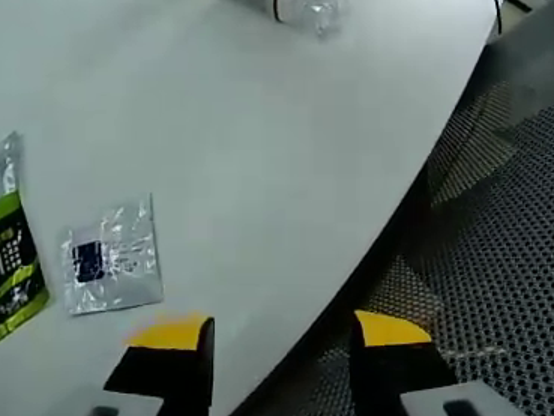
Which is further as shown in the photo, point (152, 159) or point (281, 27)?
point (281, 27)

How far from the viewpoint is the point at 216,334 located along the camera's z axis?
0.473 ft

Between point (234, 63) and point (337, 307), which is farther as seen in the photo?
point (234, 63)

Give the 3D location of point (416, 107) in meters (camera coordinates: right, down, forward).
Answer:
(0.092, -0.064, 0.187)

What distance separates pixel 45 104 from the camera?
0.699 feet

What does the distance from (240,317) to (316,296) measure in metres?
0.037

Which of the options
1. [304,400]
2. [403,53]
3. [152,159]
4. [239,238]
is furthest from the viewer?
[403,53]

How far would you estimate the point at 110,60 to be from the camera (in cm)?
22.6

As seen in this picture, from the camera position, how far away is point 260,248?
0.523 feet

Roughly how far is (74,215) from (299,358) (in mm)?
156

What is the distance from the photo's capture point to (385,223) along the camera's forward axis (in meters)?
0.160

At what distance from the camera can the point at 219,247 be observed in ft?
0.527

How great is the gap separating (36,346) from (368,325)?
0.613 feet

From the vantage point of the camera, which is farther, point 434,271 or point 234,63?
point 234,63

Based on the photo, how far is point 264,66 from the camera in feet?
0.679

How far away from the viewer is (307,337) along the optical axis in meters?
0.142

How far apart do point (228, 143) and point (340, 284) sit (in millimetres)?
102

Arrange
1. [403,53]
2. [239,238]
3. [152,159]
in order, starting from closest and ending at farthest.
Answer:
[239,238], [152,159], [403,53]

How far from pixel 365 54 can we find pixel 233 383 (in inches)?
8.91

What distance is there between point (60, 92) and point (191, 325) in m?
0.241

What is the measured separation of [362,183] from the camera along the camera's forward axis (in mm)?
169

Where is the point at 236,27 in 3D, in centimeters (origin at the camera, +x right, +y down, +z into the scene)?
(-3.4, -14.6, 22.8)

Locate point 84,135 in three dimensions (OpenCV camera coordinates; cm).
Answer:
(-13.9, -4.8, 19.5)
